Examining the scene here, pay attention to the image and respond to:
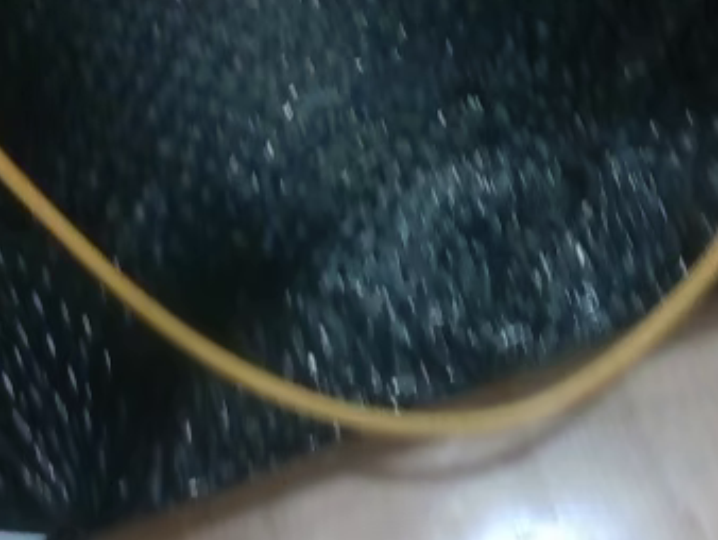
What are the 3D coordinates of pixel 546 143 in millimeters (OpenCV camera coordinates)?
(65, -44, 442)

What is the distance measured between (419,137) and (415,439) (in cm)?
11.3

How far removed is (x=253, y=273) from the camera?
0.433m

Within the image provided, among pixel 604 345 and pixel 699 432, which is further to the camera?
pixel 699 432

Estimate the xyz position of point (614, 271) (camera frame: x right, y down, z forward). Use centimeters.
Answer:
(8.6, 0.0, 43.2)

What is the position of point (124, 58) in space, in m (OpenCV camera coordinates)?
(-0.081, -0.073, 0.454)

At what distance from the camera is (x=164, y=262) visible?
1.426ft

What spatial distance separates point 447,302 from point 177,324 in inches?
3.49

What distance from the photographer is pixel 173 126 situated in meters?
0.447

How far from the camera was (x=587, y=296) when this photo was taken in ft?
1.414

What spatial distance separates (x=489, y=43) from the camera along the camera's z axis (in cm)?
45.2

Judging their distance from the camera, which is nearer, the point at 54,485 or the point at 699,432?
the point at 54,485

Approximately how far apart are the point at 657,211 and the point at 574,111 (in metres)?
0.045

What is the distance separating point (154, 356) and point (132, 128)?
3.11 inches

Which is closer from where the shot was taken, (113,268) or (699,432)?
(113,268)

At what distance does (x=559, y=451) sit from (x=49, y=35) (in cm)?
23.4

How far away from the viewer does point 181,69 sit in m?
0.452

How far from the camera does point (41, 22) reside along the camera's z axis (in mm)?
458

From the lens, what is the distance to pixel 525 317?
1.409 feet

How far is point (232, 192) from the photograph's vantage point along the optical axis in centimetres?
44.0
